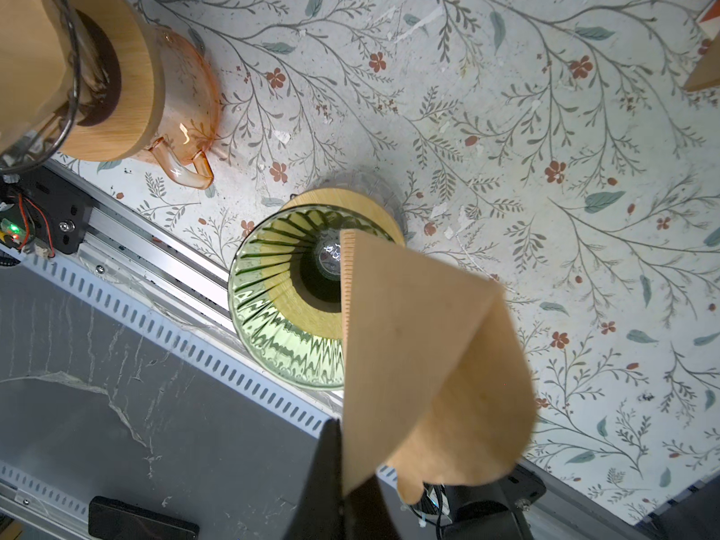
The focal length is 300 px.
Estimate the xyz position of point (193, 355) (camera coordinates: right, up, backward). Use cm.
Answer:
(-20.1, -9.6, -35.6)

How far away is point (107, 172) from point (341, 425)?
34.8 cm

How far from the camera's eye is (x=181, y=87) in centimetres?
25.8

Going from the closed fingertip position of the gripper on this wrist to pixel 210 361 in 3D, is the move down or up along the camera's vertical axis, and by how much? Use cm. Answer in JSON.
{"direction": "down", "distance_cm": 5.4}

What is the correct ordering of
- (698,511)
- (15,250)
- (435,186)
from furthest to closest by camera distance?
(698,511)
(15,250)
(435,186)

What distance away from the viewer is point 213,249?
31.3cm

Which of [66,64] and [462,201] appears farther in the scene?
[462,201]

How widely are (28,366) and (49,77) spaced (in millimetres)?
435

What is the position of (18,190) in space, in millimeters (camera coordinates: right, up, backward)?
(-348, 76, -286)

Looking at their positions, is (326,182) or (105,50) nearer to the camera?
(105,50)

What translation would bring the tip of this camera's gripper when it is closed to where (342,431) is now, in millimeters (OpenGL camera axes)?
(1, 6, 10)

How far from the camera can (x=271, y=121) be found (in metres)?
0.270

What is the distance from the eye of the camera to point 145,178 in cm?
29.1

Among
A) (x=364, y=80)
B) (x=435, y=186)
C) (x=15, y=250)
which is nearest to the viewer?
(x=364, y=80)

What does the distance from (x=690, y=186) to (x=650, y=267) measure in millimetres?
72

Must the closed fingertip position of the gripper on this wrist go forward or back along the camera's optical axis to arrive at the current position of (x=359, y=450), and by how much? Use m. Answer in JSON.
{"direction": "back", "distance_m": 0.025}

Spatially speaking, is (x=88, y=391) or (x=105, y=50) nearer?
(x=105, y=50)

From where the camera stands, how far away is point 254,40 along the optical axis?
0.815 ft

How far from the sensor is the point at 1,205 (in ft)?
0.935

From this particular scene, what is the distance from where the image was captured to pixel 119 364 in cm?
36.4

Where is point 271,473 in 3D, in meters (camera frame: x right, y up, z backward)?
(-0.123, -0.262, -0.416)

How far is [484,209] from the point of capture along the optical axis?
0.952 feet

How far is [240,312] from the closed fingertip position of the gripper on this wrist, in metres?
0.086

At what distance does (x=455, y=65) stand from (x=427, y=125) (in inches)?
1.84

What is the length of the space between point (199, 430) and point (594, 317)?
1.579ft

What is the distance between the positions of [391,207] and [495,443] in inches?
9.53

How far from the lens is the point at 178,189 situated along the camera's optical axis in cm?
29.3
